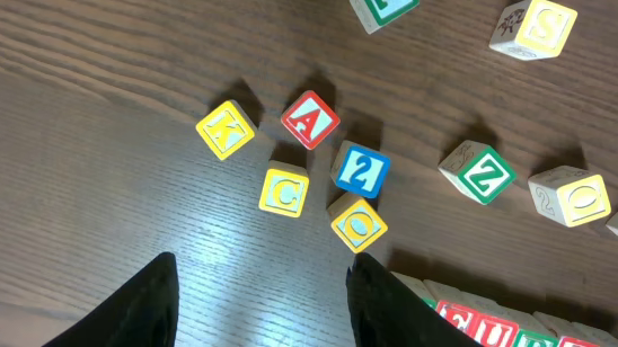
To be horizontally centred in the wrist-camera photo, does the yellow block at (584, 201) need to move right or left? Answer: Left.
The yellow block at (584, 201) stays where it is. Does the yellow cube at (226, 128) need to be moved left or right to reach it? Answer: Right.
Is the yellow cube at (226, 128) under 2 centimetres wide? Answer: No.
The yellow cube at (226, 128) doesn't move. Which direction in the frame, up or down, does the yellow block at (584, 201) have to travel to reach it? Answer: Up.
